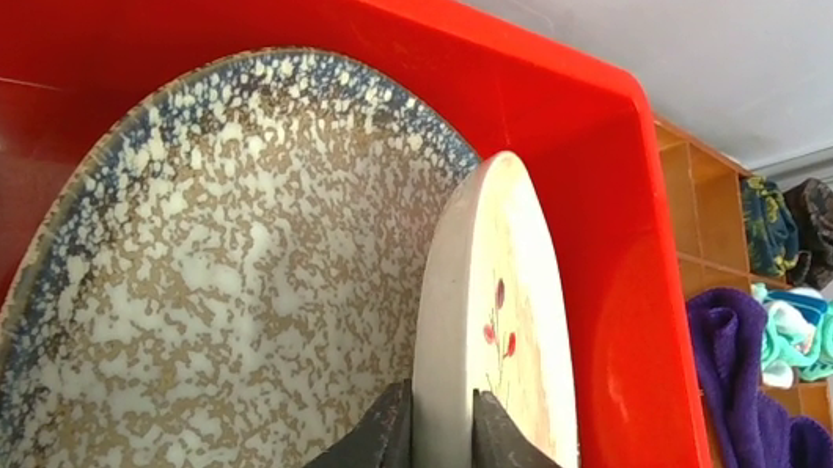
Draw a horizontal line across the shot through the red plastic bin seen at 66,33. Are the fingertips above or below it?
The fingertips appear below the red plastic bin seen at 66,33 in the shot.
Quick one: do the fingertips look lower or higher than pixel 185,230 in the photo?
The fingertips are lower in the photo.
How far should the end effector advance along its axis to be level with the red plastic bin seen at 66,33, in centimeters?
Close to 8.0 cm.
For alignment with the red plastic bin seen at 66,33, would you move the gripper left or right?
Left, I think.
